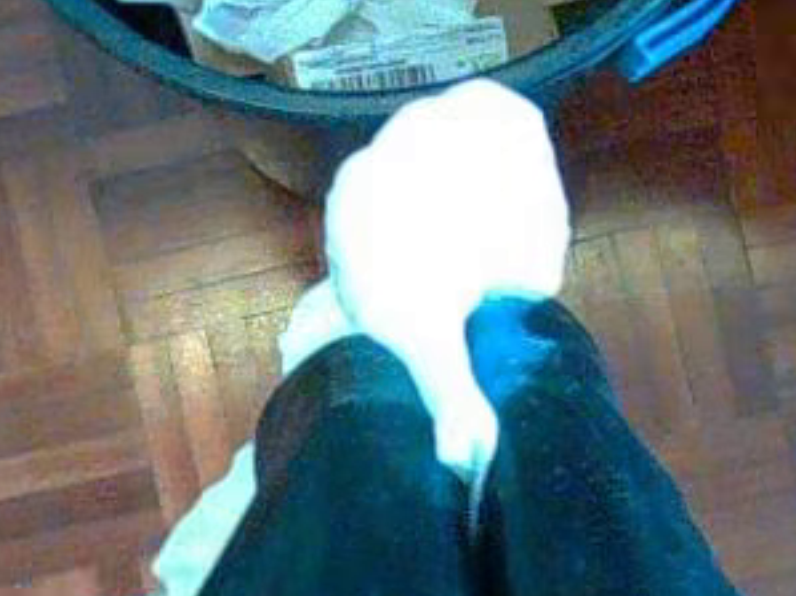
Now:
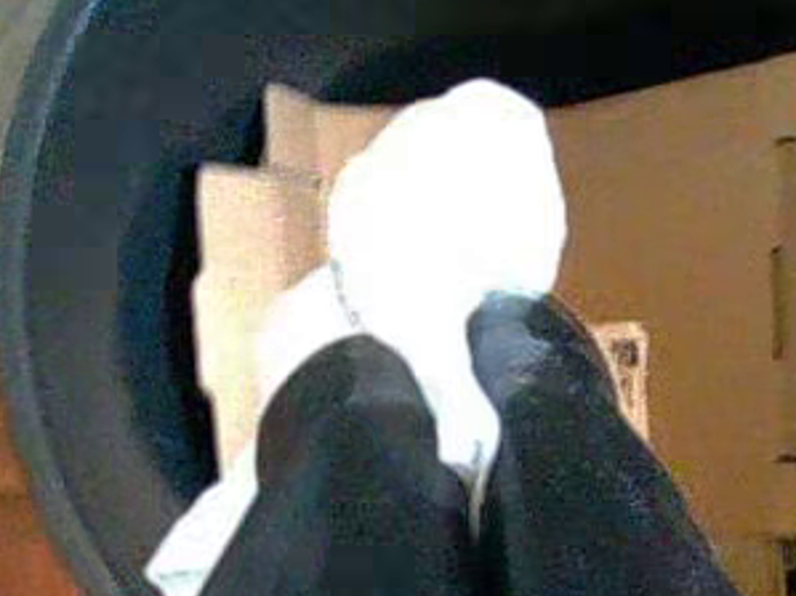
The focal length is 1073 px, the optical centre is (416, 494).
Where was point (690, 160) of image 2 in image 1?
out of view
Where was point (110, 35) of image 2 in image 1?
out of view
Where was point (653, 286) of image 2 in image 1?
out of view
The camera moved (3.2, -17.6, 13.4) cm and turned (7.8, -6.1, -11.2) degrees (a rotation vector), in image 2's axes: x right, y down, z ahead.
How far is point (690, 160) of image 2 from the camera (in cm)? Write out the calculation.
Match in image 1: out of view, so can't triangulate
Depth by eye ≈ 35.5 cm
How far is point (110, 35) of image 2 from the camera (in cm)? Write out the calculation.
Match in image 1: out of view, so can't triangulate
Depth by eye ≈ 27.9 cm
